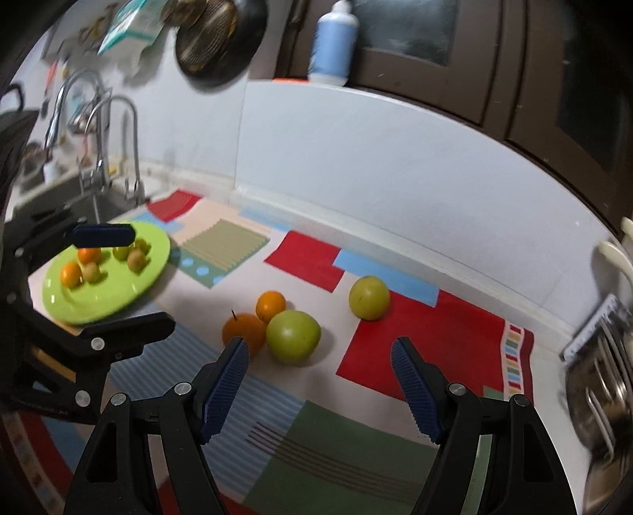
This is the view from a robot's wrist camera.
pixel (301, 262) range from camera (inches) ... 13.4
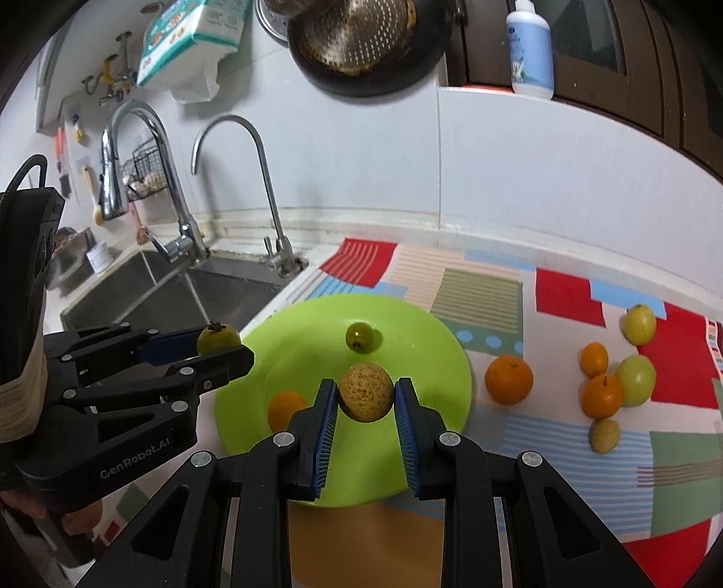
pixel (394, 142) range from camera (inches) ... 13.1
